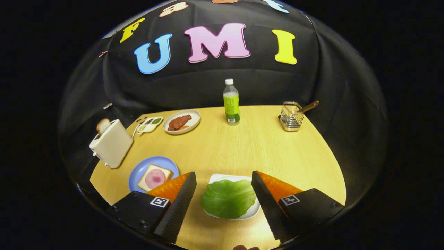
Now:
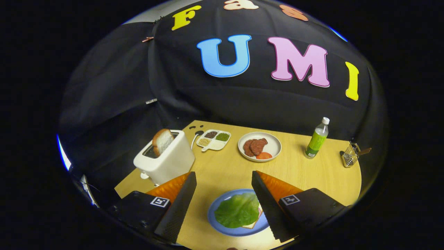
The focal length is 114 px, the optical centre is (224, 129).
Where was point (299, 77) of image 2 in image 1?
[214, 55]
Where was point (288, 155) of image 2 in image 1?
[209, 124]
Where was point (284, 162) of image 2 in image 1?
[202, 131]
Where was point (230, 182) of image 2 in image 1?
[152, 154]
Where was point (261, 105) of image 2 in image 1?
[186, 88]
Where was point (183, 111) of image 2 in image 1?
[133, 109]
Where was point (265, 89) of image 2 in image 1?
[186, 73]
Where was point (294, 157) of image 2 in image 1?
[214, 126]
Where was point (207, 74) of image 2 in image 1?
[142, 73]
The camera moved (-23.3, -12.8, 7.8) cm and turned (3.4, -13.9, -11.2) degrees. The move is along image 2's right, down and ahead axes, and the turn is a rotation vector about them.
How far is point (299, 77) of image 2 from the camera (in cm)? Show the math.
Same point in image 1: (214, 55)
Lens distortion: too large to triangulate
Depth by eye ≈ 44.7 cm
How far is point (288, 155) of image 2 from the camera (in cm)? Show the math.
Same point in image 1: (209, 124)
Lens distortion: too large to triangulate
Depth by eye ≈ 44.9 cm
